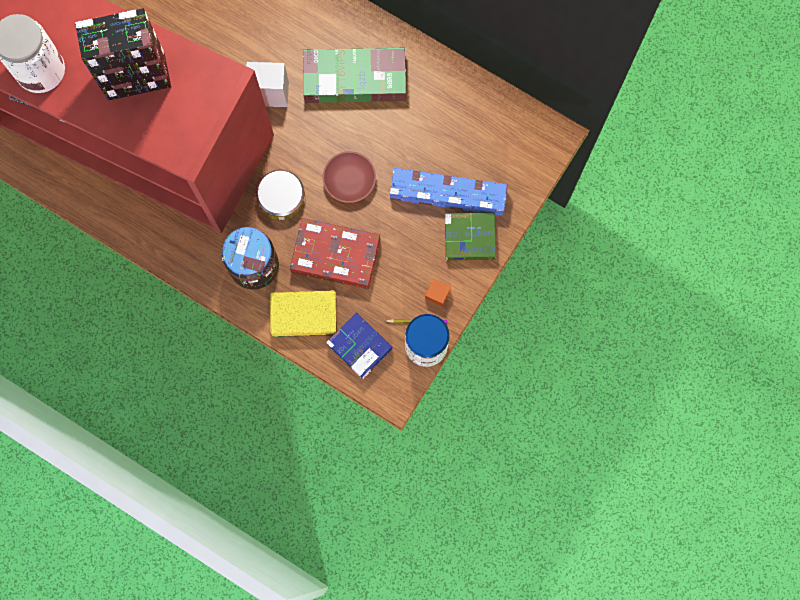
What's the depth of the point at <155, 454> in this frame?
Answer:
Approximately 297 centimetres
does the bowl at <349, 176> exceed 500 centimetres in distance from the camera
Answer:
No
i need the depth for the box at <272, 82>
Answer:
Approximately 230 centimetres
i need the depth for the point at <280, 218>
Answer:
Approximately 233 centimetres
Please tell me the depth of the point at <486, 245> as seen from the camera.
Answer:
Approximately 231 centimetres
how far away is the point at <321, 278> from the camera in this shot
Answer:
Approximately 232 centimetres
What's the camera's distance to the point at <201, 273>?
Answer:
Approximately 233 centimetres
